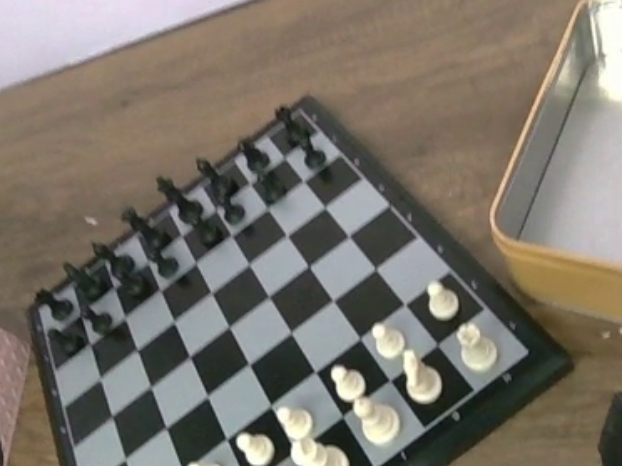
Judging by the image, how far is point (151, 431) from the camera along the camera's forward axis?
0.397m

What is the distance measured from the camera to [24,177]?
0.647m

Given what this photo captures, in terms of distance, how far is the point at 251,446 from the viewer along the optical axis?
0.353 meters

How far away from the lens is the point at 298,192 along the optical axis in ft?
1.491

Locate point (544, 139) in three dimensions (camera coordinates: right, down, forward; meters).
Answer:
(0.135, -0.055, 0.381)

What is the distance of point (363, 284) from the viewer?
1.289 feet

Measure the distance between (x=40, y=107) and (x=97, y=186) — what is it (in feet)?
0.633

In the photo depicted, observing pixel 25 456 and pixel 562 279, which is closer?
pixel 562 279

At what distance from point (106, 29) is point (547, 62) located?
0.497 m

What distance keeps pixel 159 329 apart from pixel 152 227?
8.4 cm

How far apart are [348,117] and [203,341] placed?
7.96 inches

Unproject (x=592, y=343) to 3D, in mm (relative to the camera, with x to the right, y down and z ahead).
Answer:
(143, 56, 338)

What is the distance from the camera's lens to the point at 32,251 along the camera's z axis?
0.573 m

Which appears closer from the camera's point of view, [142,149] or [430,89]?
[430,89]

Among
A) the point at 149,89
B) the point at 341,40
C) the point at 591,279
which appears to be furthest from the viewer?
the point at 149,89

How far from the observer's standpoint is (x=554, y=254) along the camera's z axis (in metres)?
0.310

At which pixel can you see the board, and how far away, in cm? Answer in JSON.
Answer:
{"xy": [258, 338], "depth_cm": 40.2}

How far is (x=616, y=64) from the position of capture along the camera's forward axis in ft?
1.364
